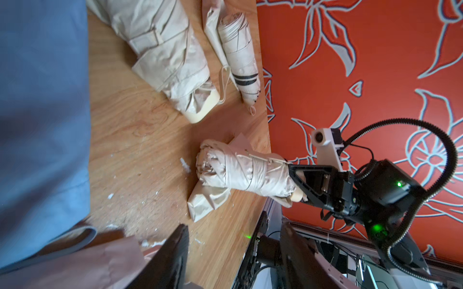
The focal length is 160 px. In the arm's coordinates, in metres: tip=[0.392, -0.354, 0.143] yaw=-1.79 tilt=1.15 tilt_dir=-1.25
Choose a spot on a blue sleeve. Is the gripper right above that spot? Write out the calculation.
Blue sleeve: at (44, 37)
Spot straight below the gripper: (120, 199)
Gap right in the image ≈ -0.061 m
Gap up in the image ≈ 0.094 m
Image right, in the arm's axes = (cos(yaw), sin(yaw)) = (cos(-1.79), sin(-1.79)) = (-0.217, -0.976)
Image up, in the arm's axes = (-sin(yaw), cos(yaw)) = (0.976, -0.217)
Move = gap right × image right + gap up × image up = -0.061 × (-0.217, -0.976) + 0.094 × (0.976, -0.217) = (0.105, 0.039) m
New position = tip + move = (0.392, -0.354) + (0.105, 0.039) = (0.497, -0.315) m
Distance to move = √(0.105² + 0.039²) = 0.112 m
Lined up (within 0.02 m)? 0.112 ≥ 0.02, so no
